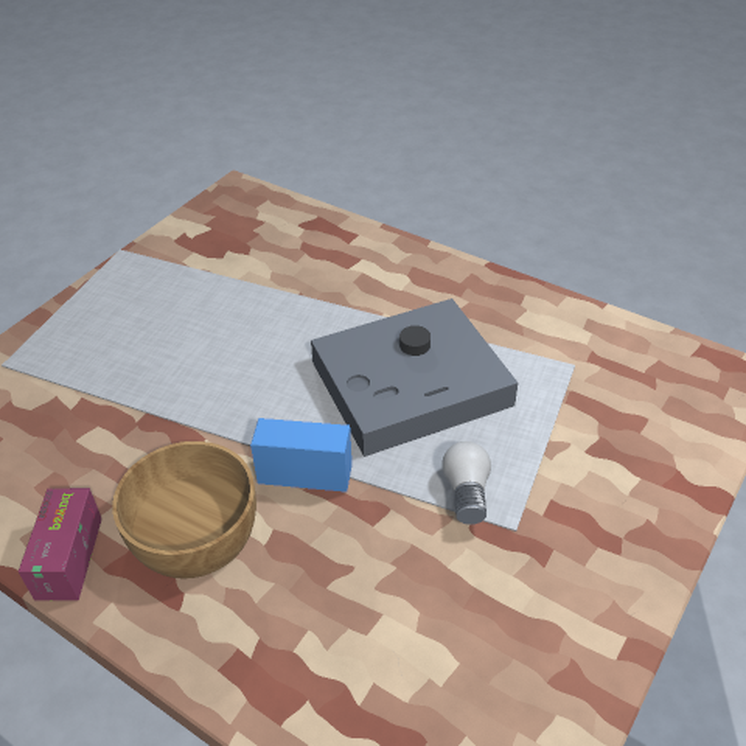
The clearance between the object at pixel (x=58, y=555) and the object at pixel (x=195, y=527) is 23mm.
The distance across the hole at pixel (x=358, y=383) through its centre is 22mm.
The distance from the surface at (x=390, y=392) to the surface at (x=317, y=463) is 113mm.
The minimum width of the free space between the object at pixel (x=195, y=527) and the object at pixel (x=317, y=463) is 10mm.
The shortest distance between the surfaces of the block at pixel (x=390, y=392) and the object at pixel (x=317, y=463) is 14mm.
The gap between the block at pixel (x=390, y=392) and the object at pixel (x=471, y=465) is 40mm.
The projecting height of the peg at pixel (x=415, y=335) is 12mm.
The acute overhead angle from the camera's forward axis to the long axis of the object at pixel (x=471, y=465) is 1 deg.
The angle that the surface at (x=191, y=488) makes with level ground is 0 deg.
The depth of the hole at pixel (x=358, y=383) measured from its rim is 4mm.
